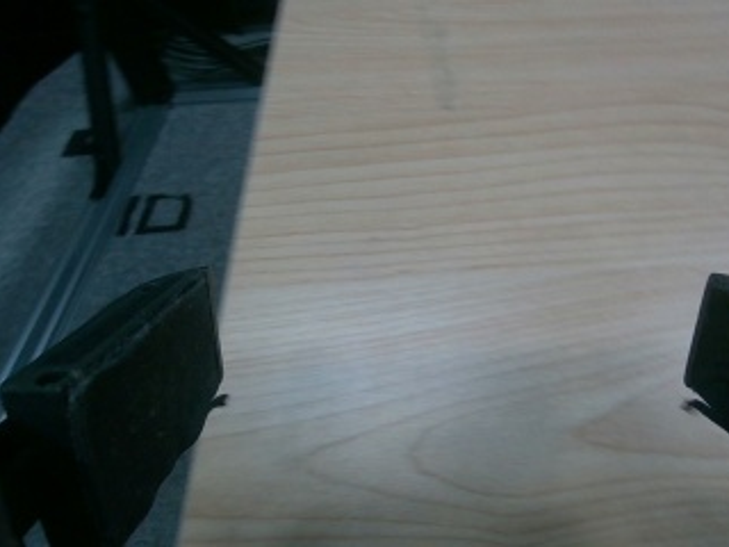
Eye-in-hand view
Operator: Need depth of the surface at column 80, row 213 from the camera. (Unit: centimetres) Tell me briefly.
Robot: It's about 113.0 cm away.
Operator: Need depth of the surface at column 531, row 119 from the camera. (Unit: centimetres) Tell me briefly.
Robot: It's about 19.9 cm away.
Operator: Need depth of the surface at column 151, row 331 from the camera. (Unit: centimetres) Tell me briefly.
Robot: It's about 7.3 cm away.
Operator: Need depth of the surface at column 625, row 94 from the camera. (Unit: centimetres) Tell me briefly.
Robot: It's about 20.3 cm away.
Operator: Need depth of the surface at column 495, row 167 from the camera. (Unit: centimetres) Tell me briefly.
Robot: It's about 18.3 cm away.
Operator: Need depth of the surface at column 664, row 276 from the camera. (Unit: centimetres) Tell me briefly.
Robot: It's about 14.5 cm away.
